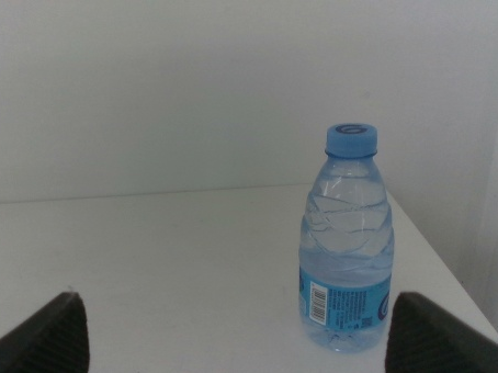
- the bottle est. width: 6 centimeters
